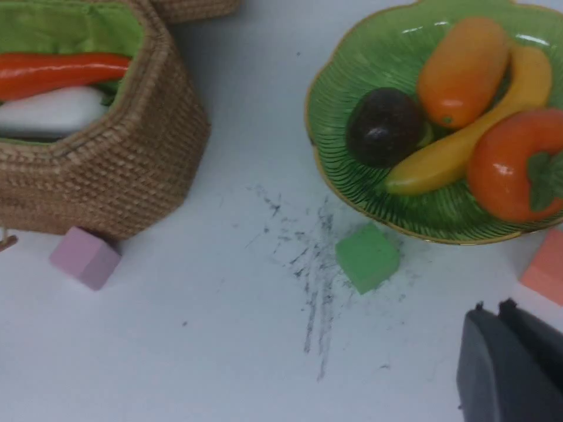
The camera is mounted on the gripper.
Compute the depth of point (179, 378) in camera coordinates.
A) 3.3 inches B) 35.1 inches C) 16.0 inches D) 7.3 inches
C
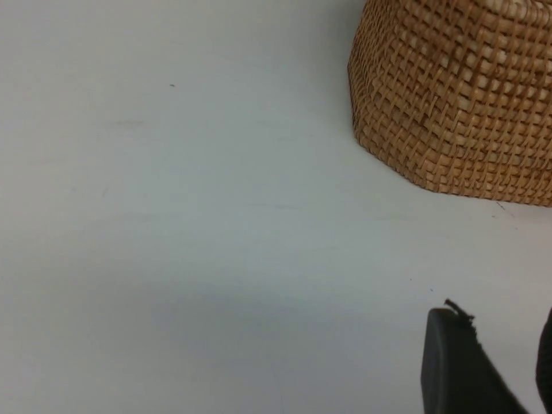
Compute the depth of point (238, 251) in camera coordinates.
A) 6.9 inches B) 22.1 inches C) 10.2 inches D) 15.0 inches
C
